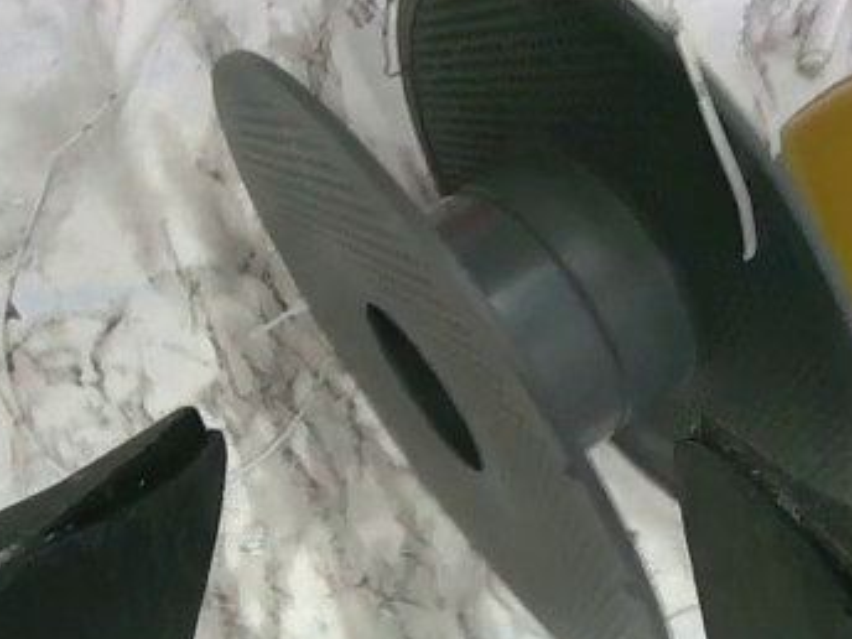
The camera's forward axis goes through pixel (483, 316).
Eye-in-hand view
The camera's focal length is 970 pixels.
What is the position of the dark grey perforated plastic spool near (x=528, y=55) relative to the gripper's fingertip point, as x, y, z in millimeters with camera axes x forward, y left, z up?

(83, -17, 82)

